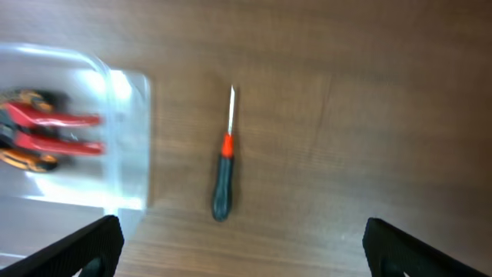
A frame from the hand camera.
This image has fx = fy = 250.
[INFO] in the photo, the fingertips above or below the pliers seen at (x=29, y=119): below
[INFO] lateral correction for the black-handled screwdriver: left
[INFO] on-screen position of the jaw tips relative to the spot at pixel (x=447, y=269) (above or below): above
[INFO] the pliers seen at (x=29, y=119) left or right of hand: left
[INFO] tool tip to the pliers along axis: 6 inches
